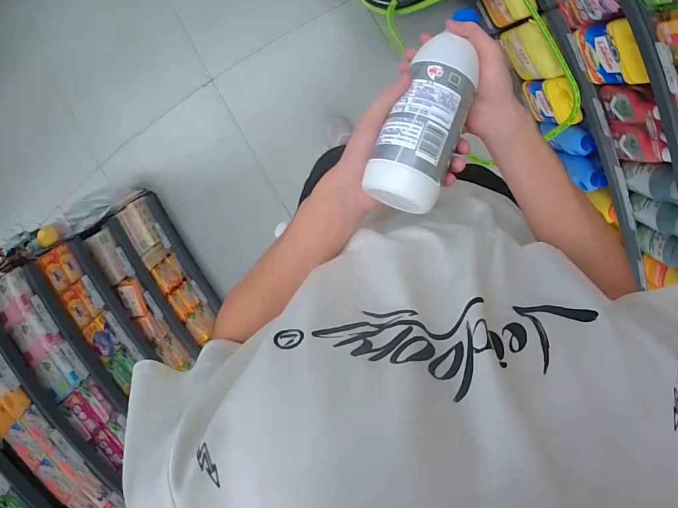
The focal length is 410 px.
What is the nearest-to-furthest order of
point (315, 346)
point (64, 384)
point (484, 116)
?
point (315, 346)
point (484, 116)
point (64, 384)

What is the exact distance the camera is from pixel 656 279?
925 mm

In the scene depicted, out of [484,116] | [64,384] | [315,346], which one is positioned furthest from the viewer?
[64,384]

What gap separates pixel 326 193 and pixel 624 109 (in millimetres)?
815

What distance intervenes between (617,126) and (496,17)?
54.8 centimetres

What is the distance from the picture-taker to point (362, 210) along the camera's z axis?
0.421 m

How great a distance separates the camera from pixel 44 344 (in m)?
0.814

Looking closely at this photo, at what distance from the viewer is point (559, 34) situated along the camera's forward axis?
32.99 inches

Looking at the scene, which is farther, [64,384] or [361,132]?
[64,384]

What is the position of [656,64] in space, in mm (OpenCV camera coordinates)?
(575, -352, 527)

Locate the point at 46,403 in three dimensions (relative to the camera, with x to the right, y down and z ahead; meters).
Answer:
(-0.709, 0.355, 0.752)

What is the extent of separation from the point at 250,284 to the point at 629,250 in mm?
1160

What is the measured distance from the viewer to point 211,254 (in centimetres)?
156.2

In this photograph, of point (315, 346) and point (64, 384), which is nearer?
point (315, 346)

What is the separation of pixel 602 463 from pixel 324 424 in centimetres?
14.1

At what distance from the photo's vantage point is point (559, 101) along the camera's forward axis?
1026 mm

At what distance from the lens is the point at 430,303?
29.0 centimetres

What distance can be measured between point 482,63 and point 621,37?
0.536 meters

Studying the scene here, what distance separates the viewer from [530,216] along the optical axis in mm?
403

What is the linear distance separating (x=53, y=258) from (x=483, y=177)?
1079mm

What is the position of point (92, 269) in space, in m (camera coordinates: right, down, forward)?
(-0.749, 0.047, 1.086)

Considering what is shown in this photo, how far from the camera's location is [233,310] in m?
0.433
